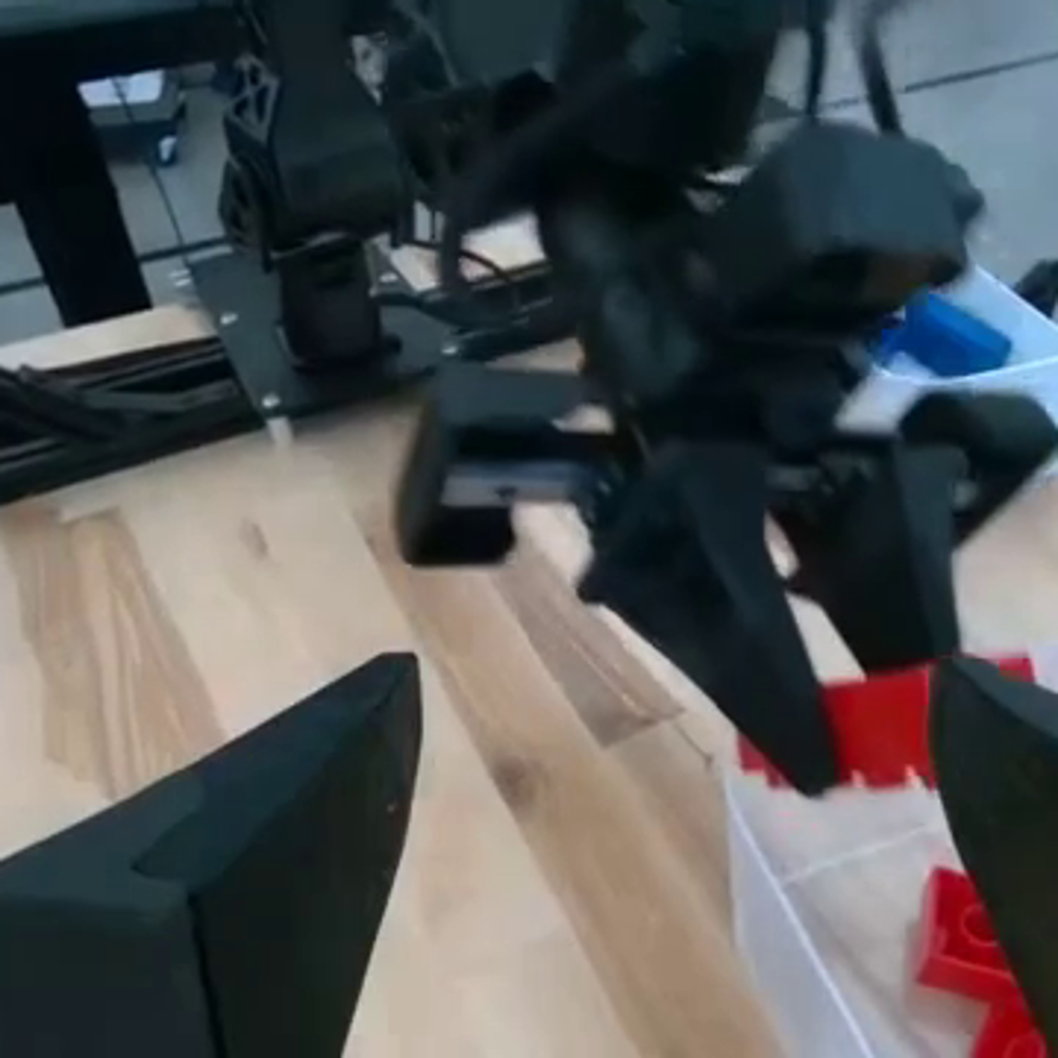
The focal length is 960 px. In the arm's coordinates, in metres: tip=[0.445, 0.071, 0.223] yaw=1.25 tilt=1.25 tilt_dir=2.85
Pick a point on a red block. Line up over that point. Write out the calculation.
Red block: at (877, 721)
Spot straight below the gripper: below the image
Offset right in the image ≈ 0.043 m
Offset up in the image ≈ 0.057 m
Image right, in the arm's axes = (cos(yaw), sin(yaw)) = (cos(1.25), sin(1.25)) = (0.315, 0.949)
Image up, in the arm's axes = (-sin(yaw), cos(yaw)) = (-0.949, 0.315)
Move = offset right × image right + offset up × image up = 0.043 × (0.315, 0.949) + 0.057 × (-0.949, 0.315) = (-0.041, 0.059) m
Target = tip + move = (0.445, 0.071) + (-0.041, 0.059) = (0.404, 0.130) m
Distance to move = √((-0.041)² + 0.059²) = 0.072 m
Already lined up (within 0.02 m)? 0.072 ≥ 0.02, so no
